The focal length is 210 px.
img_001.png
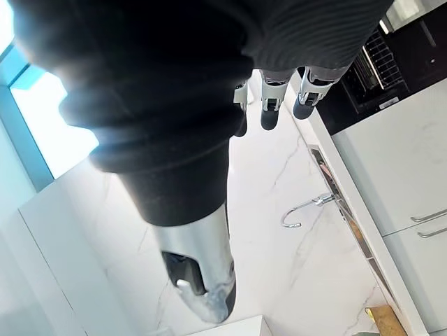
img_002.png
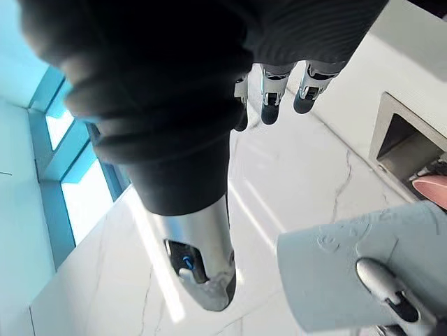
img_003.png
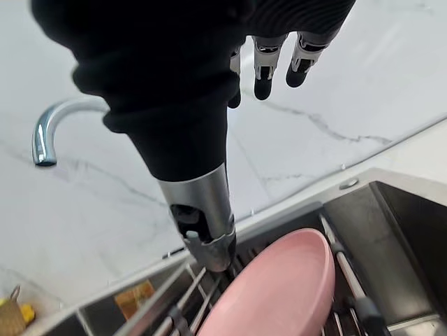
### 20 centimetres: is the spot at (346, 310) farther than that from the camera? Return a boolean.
false

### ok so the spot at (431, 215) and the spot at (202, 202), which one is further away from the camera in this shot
the spot at (431, 215)

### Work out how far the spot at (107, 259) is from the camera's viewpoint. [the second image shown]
approx. 75.5 centimetres

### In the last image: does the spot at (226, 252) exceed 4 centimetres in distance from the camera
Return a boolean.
true

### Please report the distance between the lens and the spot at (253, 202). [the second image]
approx. 60.6 centimetres

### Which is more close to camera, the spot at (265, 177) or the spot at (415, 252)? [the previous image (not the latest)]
the spot at (415, 252)

